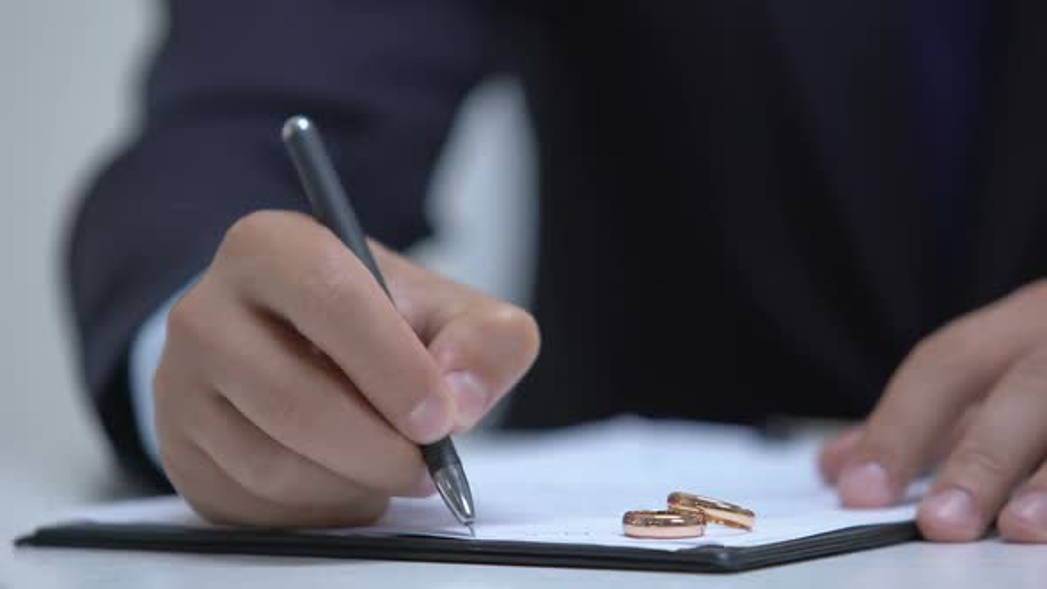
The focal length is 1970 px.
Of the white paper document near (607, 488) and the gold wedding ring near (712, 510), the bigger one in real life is the white paper document.
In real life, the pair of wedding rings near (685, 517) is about 3.6 centimeters long.
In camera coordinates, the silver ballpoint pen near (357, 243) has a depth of 58.7 centimeters.
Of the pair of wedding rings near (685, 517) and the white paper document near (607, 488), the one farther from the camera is the white paper document.
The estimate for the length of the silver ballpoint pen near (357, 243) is 13.6 centimeters.
